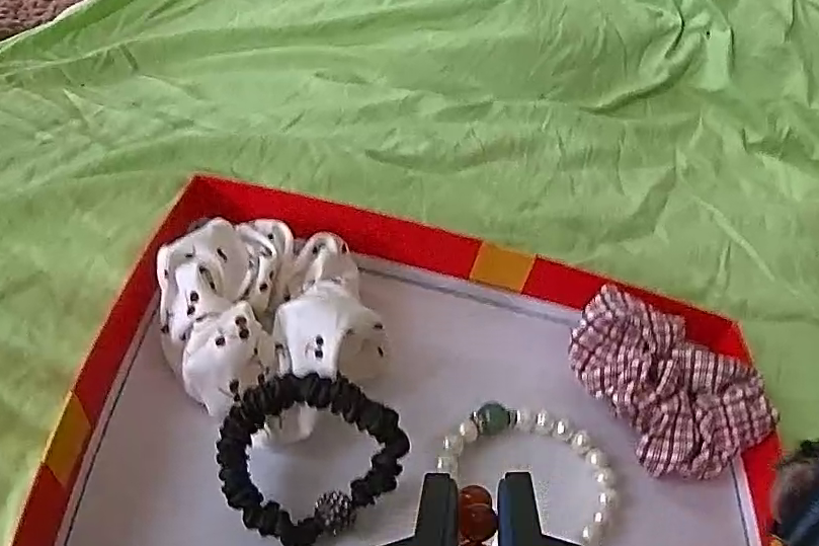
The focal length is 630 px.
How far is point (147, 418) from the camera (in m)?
0.190
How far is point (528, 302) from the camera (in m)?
0.282
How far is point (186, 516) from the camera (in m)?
0.175
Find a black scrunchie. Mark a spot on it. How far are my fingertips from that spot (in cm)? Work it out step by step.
Where the fingertips would meet: at (478, 494), depth ≈ 13.1 cm
Black scrunchie: at (272, 396), depth ≈ 18.0 cm
Ahead = object depth - fingertip depth = 18.0 - 13.1 = 4.9 cm
Right of the fingertips ≈ -6.2 cm
Down from the fingertips ≈ -1.5 cm
Distance = √(ahead² + right² + down²) = √(4.9² + (-6.2)² + (-1.5)²) = 8.0 cm
